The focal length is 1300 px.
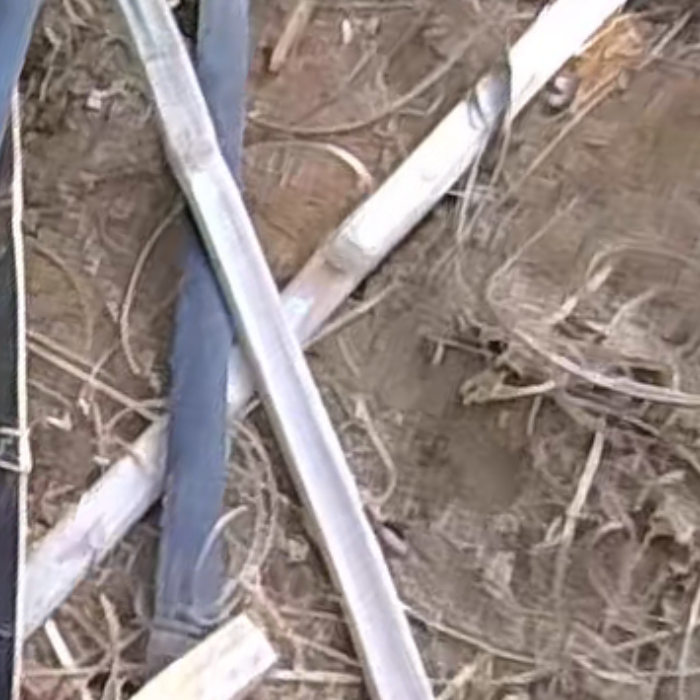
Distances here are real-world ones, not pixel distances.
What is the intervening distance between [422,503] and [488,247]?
18.2 cm

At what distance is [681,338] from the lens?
2.614 ft

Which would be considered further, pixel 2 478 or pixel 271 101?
pixel 271 101

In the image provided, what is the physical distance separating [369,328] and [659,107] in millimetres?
275

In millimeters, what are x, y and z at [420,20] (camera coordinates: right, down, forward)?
(50, -233, 915)

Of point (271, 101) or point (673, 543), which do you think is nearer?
point (673, 543)

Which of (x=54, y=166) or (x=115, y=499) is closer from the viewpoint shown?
(x=115, y=499)

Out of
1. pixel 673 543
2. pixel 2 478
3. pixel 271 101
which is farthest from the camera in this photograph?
pixel 271 101

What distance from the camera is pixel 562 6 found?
3.010 ft

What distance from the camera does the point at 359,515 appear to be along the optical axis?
730 mm

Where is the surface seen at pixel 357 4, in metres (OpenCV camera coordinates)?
(0.006, -0.246, 0.917)

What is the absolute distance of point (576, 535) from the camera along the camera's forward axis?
74.3 cm

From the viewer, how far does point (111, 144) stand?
837 millimetres

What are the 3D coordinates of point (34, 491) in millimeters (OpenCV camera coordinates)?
(-176, 79, 718)

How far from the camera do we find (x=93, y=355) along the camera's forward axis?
0.761m

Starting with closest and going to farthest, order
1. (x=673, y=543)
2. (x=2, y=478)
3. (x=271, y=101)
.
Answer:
(x=2, y=478) → (x=673, y=543) → (x=271, y=101)

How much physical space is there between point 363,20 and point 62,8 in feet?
0.696

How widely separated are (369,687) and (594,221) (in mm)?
342

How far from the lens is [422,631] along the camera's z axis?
0.725m

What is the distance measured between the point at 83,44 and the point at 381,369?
0.311 meters

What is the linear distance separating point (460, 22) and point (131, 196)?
270mm

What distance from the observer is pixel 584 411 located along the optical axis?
2.504 feet

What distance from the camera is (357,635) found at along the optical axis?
2.317 feet
